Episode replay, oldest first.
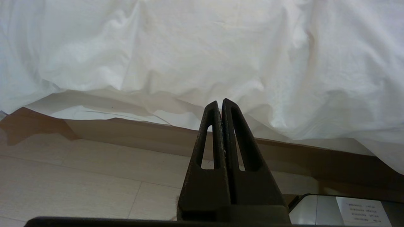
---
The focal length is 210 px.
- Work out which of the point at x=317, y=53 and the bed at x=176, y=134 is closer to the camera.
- the point at x=317, y=53
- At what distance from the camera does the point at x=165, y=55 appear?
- 33.3 cm
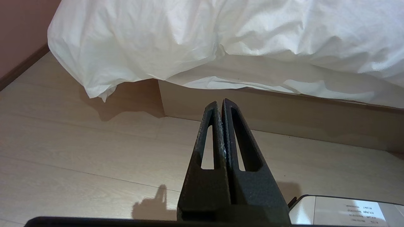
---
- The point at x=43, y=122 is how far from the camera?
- 90.4 cm
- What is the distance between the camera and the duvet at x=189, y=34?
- 46.9 cm
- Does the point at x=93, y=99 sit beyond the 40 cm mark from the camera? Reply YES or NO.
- YES
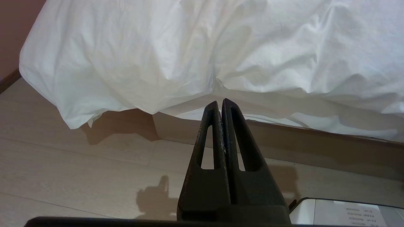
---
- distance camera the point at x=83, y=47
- 41.4 cm
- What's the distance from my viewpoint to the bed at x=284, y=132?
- 66.7 cm
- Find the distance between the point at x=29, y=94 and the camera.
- 101.2 cm
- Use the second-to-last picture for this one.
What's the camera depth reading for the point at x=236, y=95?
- 75.1 cm
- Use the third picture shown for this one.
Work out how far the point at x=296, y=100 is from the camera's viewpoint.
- 46.3 cm
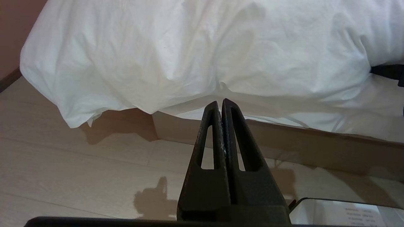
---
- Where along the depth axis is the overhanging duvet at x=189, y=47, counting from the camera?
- 38.4 cm
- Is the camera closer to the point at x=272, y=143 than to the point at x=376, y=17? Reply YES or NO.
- NO
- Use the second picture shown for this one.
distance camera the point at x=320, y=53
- 45.4 cm
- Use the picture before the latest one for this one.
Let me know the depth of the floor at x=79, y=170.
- 76.7 cm
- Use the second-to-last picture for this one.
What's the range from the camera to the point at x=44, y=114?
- 93.6 cm
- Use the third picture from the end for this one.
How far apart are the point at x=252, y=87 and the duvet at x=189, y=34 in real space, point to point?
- 24.6 cm
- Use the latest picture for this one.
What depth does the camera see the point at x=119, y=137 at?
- 86.3 cm
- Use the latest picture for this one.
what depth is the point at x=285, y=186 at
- 75.4 cm
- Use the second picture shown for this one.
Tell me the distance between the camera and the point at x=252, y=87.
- 60.8 cm
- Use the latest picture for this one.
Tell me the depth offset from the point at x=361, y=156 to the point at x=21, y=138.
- 15.6 cm
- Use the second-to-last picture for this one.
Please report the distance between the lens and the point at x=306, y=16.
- 34.0 cm
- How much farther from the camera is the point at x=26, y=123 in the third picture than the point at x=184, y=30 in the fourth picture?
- 51.4 cm
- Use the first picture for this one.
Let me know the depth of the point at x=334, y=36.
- 30.3 cm
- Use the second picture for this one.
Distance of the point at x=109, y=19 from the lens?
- 48.5 cm
